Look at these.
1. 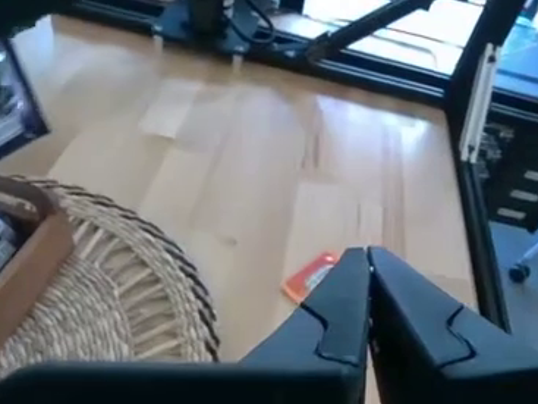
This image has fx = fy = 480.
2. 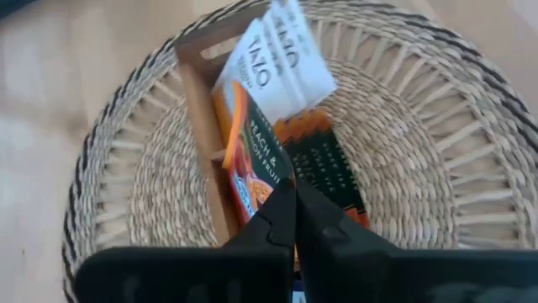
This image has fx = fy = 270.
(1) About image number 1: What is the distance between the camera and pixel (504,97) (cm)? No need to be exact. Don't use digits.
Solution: sixty-four centimetres
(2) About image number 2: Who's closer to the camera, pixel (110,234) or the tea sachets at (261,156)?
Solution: the tea sachets at (261,156)
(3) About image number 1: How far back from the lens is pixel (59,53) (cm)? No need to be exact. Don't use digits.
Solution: sixty-one centimetres
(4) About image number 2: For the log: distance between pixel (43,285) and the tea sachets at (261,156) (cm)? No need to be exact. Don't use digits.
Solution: twenty-five centimetres
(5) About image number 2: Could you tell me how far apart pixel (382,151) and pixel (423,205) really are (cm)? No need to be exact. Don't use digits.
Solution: five centimetres
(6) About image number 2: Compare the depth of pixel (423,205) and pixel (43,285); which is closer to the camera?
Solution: pixel (423,205)
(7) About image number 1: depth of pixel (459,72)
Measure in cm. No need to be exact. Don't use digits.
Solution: sixty-one centimetres
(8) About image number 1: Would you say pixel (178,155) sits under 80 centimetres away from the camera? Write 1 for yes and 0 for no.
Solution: 1
